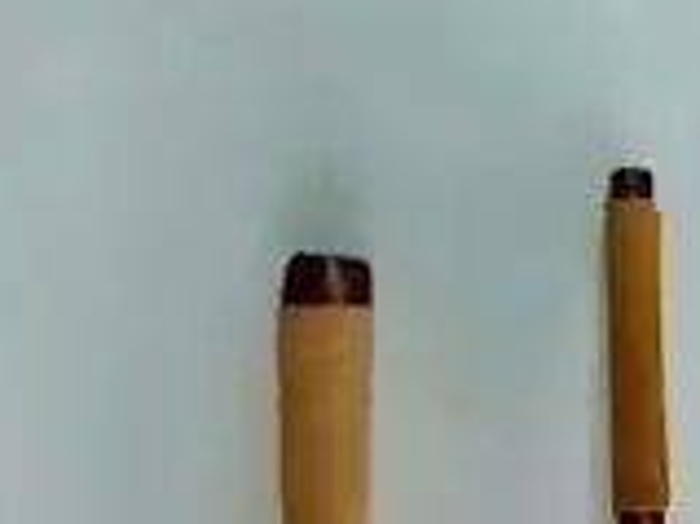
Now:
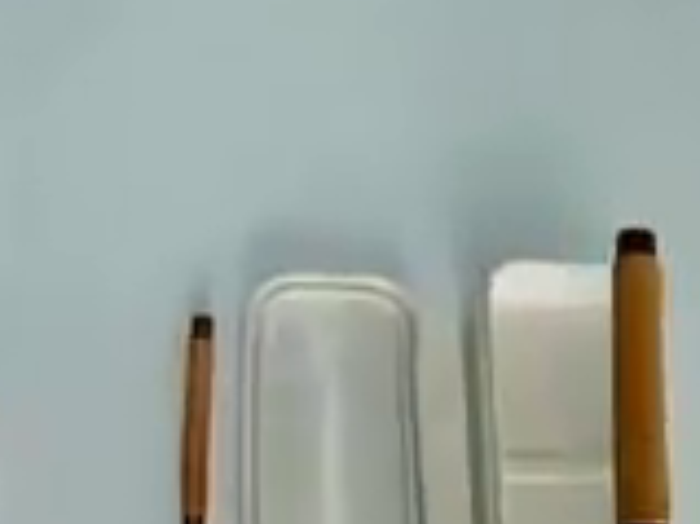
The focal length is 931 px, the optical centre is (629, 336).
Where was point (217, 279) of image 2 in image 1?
out of view
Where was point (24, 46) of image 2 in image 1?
out of view
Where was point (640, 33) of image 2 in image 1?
out of view
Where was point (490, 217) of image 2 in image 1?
out of view
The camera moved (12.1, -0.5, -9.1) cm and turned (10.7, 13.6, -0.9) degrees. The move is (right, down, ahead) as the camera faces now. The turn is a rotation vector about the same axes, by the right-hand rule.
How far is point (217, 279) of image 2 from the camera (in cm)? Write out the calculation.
In image 1: out of view, so can't triangulate
Depth: about 28.2 cm
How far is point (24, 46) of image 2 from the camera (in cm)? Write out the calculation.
In image 1: out of view, so can't triangulate
Depth: about 28.5 cm
